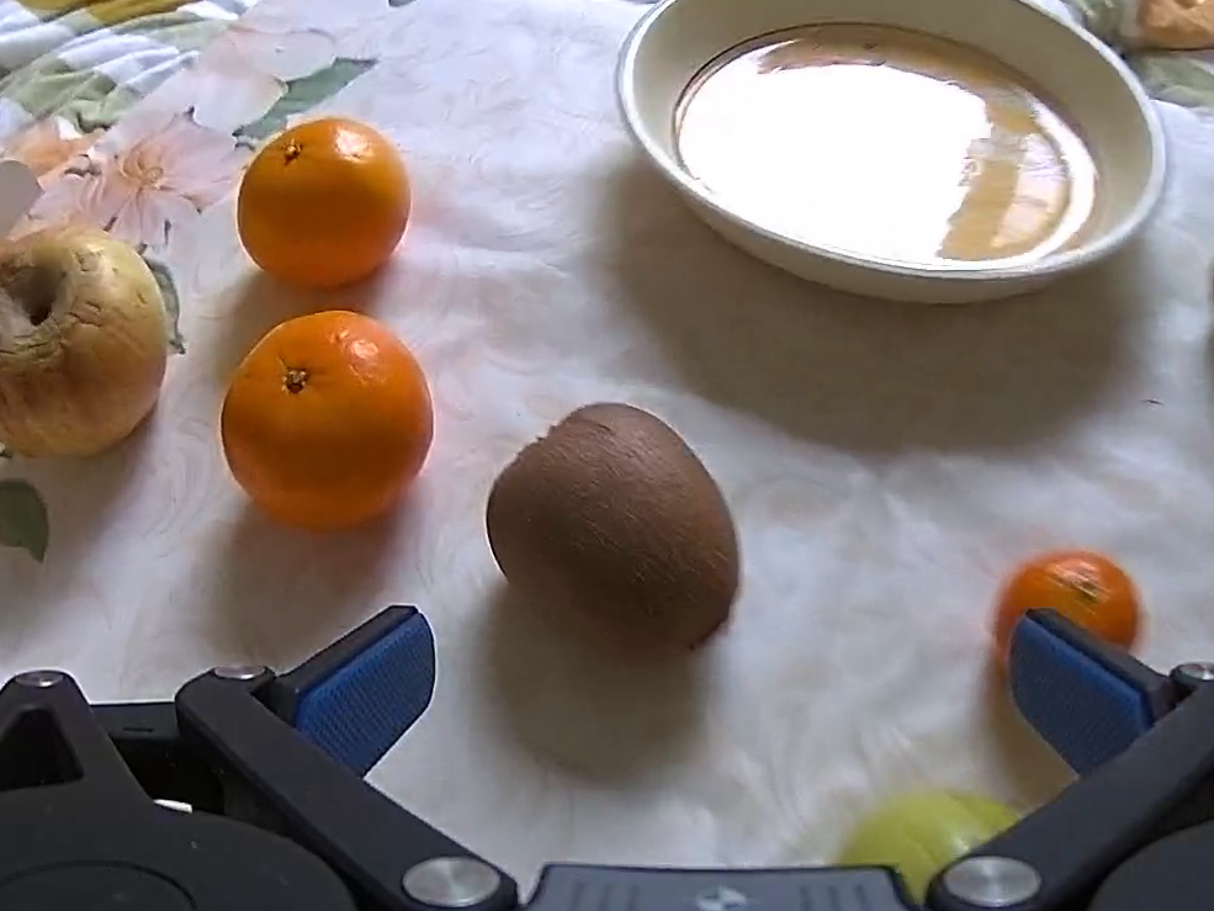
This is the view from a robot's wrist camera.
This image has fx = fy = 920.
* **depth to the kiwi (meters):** 0.192
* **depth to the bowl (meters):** 0.293
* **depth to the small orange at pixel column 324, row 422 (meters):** 0.201
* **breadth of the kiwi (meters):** 0.057
